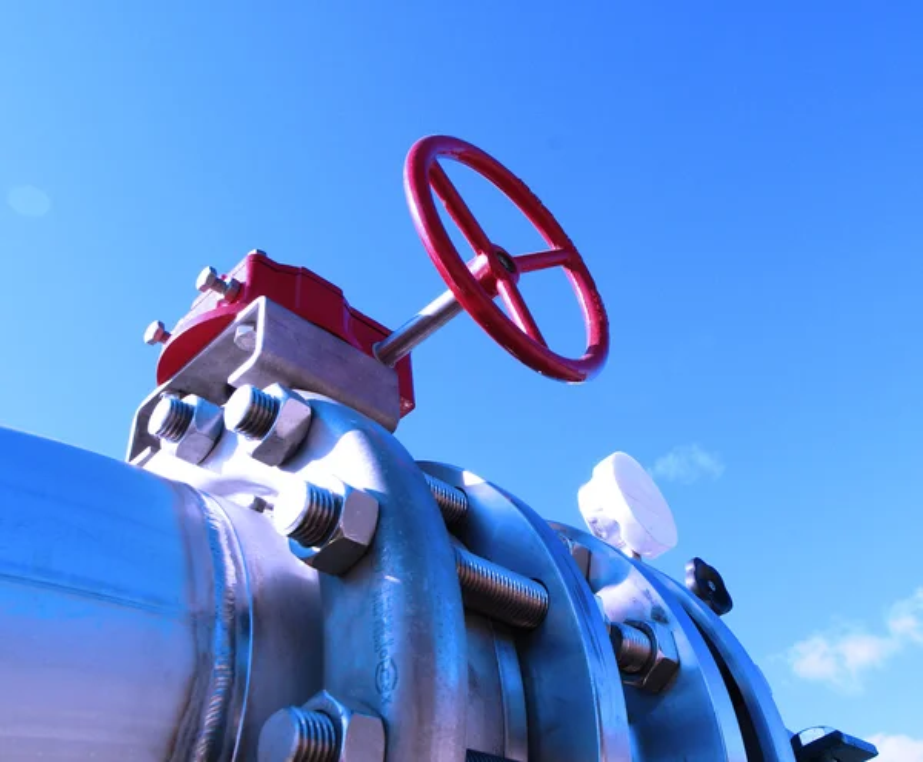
- please estimate depth for the hex nut near (343, 536)
Measure in centimeters. Just the number.
= 60.7
- For this image, determine the depth of the red handwheel. Measure in centimeters. Just the number.
= 95.8
- Please identify which of the spot at pixel (433, 604) and the spot at pixel (509, 514) is nearest the camera.
= spot at pixel (433, 604)
- What's the depth of the threaded bolt shaft near (500, 591) in this frame? Measure in centimeters. Just the number.
= 66.7
- What's the 3D distance the red handwheel near (500, 262) to the hex nut near (343, 536)? Measure in centimeters. Just the number.
= 38.5
- If I'm looking through this camera, how far away is the spot at pixel (43, 487)? Measure in centimeters. Just the number.
= 59.2
- distance from camera to the spot at pixel (422, 582)? Measure in centimeters. Just the number.
= 60.1
